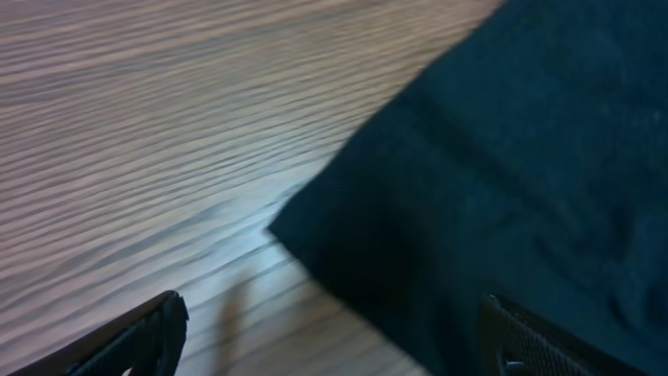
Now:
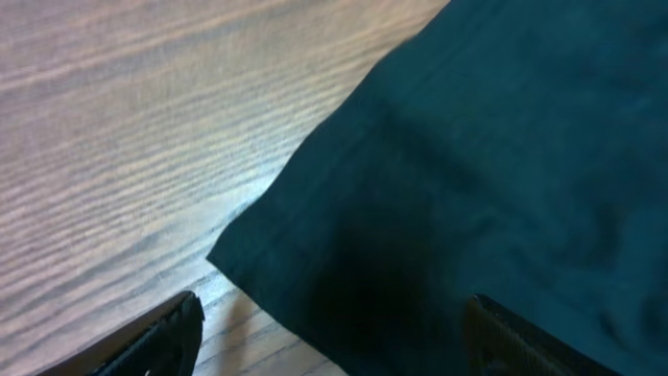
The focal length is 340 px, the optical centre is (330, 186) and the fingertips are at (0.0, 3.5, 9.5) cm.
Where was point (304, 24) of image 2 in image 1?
[355, 24]
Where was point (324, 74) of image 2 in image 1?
[373, 72]
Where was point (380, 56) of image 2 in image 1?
[424, 61]
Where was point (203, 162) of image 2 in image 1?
[260, 144]
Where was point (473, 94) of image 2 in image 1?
[506, 99]
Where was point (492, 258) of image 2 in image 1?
[515, 245]
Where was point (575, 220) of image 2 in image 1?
[592, 217]
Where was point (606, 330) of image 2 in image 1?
[613, 314]
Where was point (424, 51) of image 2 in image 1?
[463, 60]
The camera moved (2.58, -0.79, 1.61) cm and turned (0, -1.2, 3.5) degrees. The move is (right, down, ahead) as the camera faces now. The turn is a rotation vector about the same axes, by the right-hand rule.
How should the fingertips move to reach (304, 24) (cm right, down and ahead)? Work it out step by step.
Match in image 1: (355, 24)
Lens distortion: small
With the camera's turn undone = (355, 24) rotated by (0, 1.2, -3.5) degrees = (352, 22)
Shift in x = 352 − 304 = 48 px
Pixels from centre = 352 − 330 = 22 px
Depth = (focal length × move right − pixels from centre × move ahead) / shift = (340 × 2.58 − 22 × 1.61) / 48 = (877.2 − 35.42) / 48 = 841.78 / 48 = 17.5 cm
Right of the camera = (x − centre x) × depth / focal length = (304 − 330) × 17.5 / 340 = -1.3 cm
Down from the camera = (y − centre y) × depth / focal length = (24 − 186) × 17.5 / 340 = -8.3 cm
From the fingertips = (right, down, depth) − fingertips = (-1.3, -8.3, 17.5) − (0.0, 3.5, 9.5) = (-1.3, -11.8, 8.0) cm
If I closed now, would that point be between the fingertips? no
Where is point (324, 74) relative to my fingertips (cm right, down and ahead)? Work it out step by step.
Match in image 1: (373, 72)
Lens distortion: small
With the camera's turn undone = (373, 72) rotated by (0, 1.2, -3.5) degrees = (373, 69)
Shift in x = 373 − 324 = 49 px
Pixels from centre = 373 − 330 = 43 px
Depth = (focal length × move right − pixels from centre × move ahead) / shift = (340 × 2.58 − 43 × 1.61) / 49 = (877.2 − 69.23) / 49 = 807.97 / 49 = 16.5 cm
Right of the camera = (x − centre x) × depth / focal length = (324 − 330) × 16.5 / 340 = -0.3 cm
Down from the camera = (y − centre y) × depth / focal length = (74 − 186) × 16.5 / 340 = -5.4 cm
From the fingertips = (right, down, depth) − fingertips = (-0.3, -5.4, 16.5) − (0.0, 3.5, 9.5) = (-0.3, -8.9, 7.0) cm
If I closed now, would that point be between the fingertips? no
